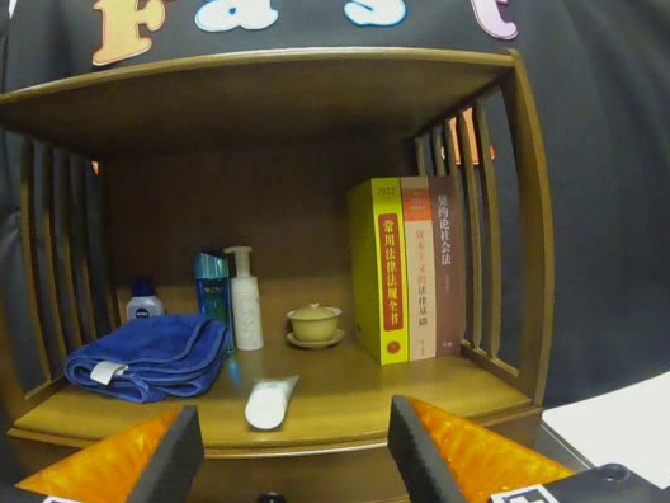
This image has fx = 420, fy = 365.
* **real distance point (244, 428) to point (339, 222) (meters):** 0.441
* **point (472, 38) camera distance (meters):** 1.042
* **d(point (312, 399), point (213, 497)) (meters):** 0.167
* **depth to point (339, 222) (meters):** 0.711
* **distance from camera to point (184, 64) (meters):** 0.339
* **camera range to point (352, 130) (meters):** 0.641
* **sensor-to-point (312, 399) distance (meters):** 0.435
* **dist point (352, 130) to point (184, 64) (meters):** 0.346
